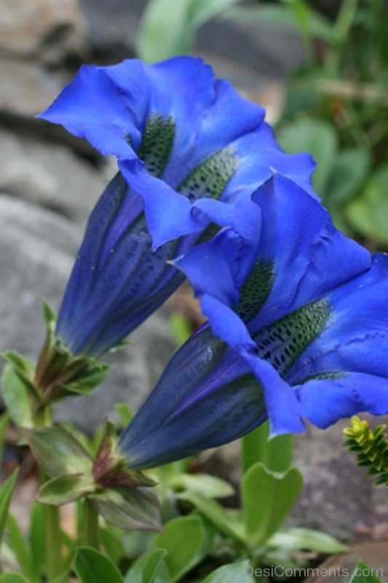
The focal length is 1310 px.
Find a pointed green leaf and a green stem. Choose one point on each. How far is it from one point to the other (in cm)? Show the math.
Pointed green leaf: pixel (268, 501), depth ≈ 25.8 cm
Green stem: pixel (90, 525), depth ≈ 23.8 cm
Difference in the image plane ≈ 3.3 cm
Depth difference = 25.8 − 23.8 = 2.0 cm
Straight-line distance = √(difference in the image plane² + depth difference²) = √(3.3² + 2.0²) = 3.9 cm
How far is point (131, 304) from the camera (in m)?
0.232
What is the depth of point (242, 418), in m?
0.205
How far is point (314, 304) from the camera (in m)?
0.211
